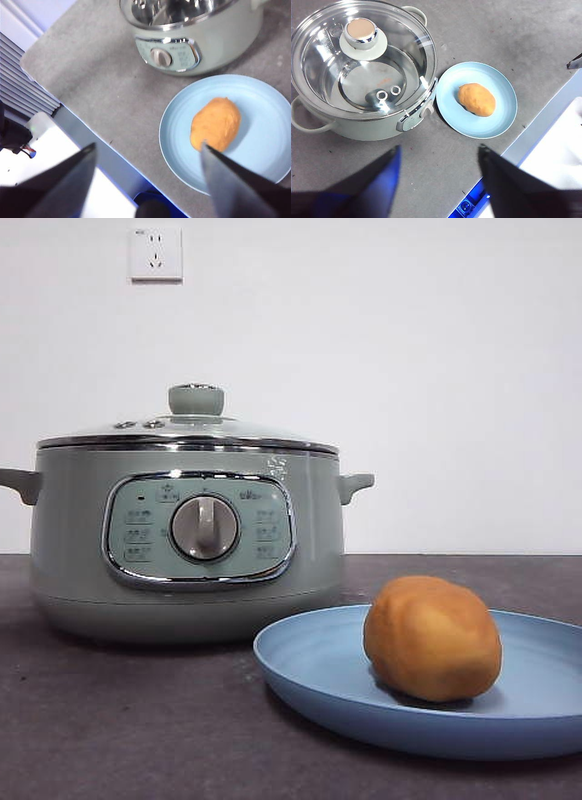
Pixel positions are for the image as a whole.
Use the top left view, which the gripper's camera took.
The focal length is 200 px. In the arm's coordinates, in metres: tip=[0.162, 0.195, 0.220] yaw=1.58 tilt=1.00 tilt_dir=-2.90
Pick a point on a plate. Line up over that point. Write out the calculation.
Plate: at (267, 149)
Spot straight below the gripper: (196, 202)
Error right in the picture ≈ 0.112 m
Error up in the picture ≈ 0.064 m
Picture right, in the arm's axes = (cos(yaw), sin(yaw)) = (cos(1.58), sin(1.58)) = (-0.009, 1.000)
Picture up, in the arm's axes = (-sin(yaw), cos(yaw)) = (-1.000, -0.009)
Move = error right × picture right + error up × picture up = 0.112 × (-0.009, 1.000) + 0.064 × (-1.000, -0.009) = (-0.065, 0.111) m
New position = tip + move = (0.162, 0.195) + (-0.065, 0.111) = (0.097, 0.306) m
Distance to move = √((-0.065)² + 0.111²) = 0.129 m
Lined up already (within 0.02 m)? 0.129 ≥ 0.02, so no
